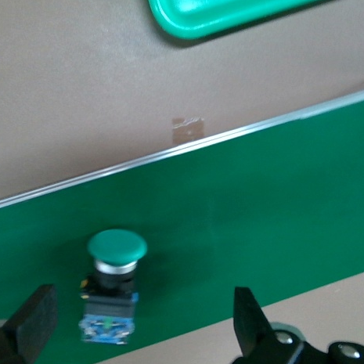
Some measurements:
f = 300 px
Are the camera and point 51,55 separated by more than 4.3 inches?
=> Yes.
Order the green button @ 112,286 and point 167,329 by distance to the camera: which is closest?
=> The green button @ 112,286.
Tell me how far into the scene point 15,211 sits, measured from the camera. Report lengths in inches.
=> About 8.0 inches.
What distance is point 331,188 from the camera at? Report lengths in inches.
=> About 9.5 inches.
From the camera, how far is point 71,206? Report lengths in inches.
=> About 8.2 inches.
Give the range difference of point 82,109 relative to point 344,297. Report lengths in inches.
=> About -4.2 inches.
